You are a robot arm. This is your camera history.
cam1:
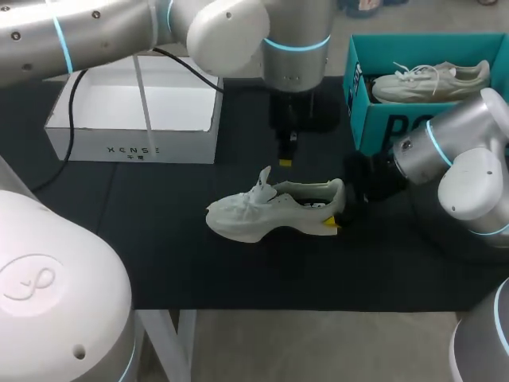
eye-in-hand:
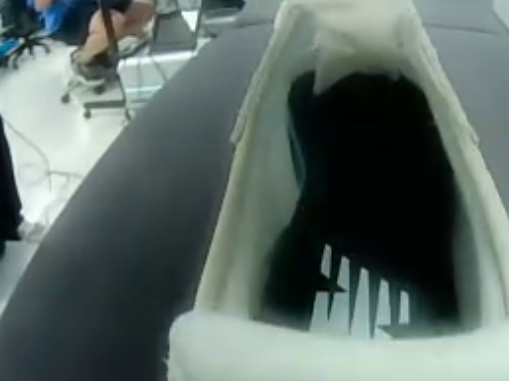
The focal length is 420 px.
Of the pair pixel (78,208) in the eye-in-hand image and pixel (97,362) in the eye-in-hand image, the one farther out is pixel (78,208) in the eye-in-hand image.
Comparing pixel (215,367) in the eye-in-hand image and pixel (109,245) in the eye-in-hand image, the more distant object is pixel (109,245) in the eye-in-hand image.
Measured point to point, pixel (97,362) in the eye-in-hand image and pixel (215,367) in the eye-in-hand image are 14.5 centimetres apart.
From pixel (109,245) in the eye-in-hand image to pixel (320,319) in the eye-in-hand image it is 14.7 centimetres.
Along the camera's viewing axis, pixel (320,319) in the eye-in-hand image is 11.9 centimetres out.
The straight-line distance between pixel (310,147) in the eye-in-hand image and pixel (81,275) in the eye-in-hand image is 15.1 centimetres.
